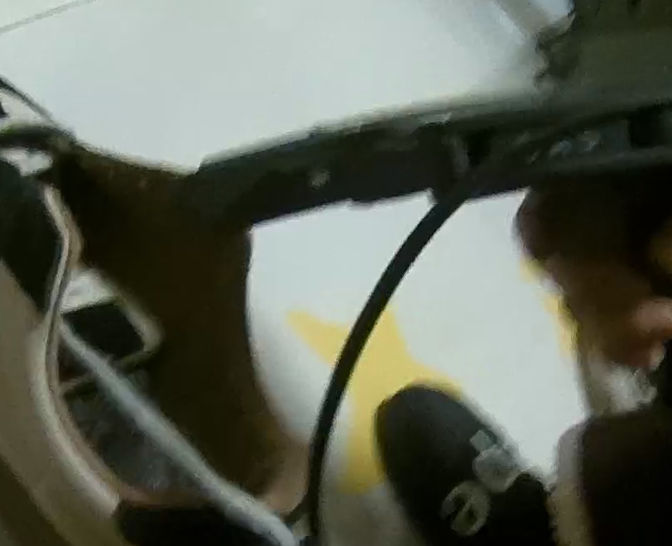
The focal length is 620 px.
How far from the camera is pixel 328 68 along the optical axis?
20.15 inches

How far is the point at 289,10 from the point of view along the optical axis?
1.749 feet

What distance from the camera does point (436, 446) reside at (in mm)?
311

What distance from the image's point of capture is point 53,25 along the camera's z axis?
28.8 cm

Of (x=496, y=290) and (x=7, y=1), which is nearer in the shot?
(x=7, y=1)

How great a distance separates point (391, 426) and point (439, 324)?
11.6 centimetres

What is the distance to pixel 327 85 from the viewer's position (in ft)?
1.592

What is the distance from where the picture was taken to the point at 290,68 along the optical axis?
0.452 metres

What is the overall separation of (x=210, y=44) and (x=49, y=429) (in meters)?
0.322

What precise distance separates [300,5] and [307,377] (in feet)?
1.388

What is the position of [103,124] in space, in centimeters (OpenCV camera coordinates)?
(-10.6, -7.3, 27.2)

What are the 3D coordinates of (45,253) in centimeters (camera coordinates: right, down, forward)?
(-7.0, -0.7, 14.0)

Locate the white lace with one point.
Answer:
(160,433)

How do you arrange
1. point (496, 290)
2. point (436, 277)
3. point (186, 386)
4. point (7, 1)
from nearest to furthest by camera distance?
point (186, 386)
point (7, 1)
point (436, 277)
point (496, 290)

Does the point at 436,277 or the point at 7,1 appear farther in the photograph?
the point at 436,277

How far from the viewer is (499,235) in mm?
596

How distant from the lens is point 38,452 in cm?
13.2

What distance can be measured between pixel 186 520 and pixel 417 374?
0.234 metres
